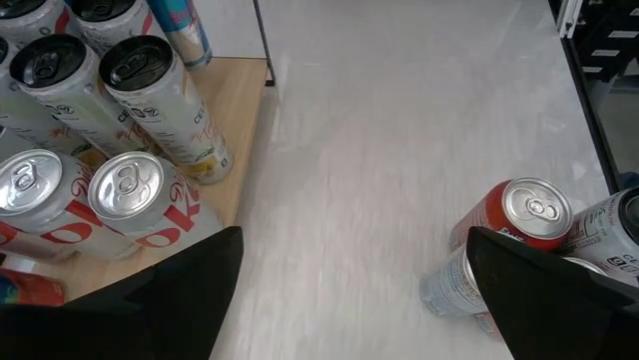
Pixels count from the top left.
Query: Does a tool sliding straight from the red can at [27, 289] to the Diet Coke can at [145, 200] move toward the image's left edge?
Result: No.
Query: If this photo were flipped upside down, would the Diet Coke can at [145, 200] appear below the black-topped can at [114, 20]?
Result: No.
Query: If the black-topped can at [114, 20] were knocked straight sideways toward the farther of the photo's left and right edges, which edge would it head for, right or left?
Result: Right.
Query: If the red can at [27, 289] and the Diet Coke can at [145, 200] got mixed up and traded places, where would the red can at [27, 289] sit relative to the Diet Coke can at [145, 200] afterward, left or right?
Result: Right.
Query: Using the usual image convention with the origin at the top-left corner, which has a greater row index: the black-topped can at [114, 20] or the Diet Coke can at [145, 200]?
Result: The Diet Coke can.
